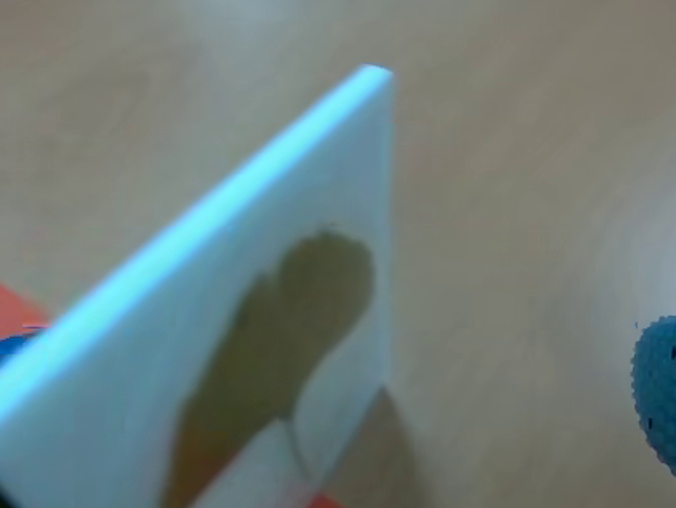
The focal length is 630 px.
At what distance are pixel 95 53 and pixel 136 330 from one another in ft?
0.825

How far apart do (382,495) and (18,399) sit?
0.361ft

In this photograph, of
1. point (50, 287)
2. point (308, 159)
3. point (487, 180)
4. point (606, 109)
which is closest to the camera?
point (308, 159)

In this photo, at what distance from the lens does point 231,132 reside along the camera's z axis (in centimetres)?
25.0

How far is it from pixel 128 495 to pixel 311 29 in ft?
0.824

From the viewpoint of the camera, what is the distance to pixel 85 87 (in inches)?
10.74

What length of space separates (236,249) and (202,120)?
0.589 feet

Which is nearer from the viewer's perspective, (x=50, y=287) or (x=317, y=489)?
(x=317, y=489)

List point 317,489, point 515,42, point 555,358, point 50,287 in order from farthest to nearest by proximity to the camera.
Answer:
point 515,42 → point 50,287 → point 555,358 → point 317,489

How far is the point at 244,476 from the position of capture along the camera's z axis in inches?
4.50

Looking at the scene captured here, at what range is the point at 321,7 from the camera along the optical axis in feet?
1.011

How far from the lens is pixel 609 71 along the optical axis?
10.53 inches

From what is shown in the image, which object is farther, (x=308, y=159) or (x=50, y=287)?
(x=50, y=287)

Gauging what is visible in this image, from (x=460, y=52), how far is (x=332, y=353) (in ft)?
0.625

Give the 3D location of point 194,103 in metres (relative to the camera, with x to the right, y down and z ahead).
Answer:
(-0.058, -0.061, 0.263)

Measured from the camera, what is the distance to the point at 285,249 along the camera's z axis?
100mm

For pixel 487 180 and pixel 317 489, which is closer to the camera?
pixel 317 489

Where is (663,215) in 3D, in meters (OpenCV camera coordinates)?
(0.109, -0.013, 0.213)

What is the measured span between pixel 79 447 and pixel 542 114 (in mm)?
223

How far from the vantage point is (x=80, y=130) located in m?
0.254

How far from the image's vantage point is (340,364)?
138mm

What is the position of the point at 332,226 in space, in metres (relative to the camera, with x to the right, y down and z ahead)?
(-0.001, -0.005, 0.111)

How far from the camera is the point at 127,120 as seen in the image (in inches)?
10.11
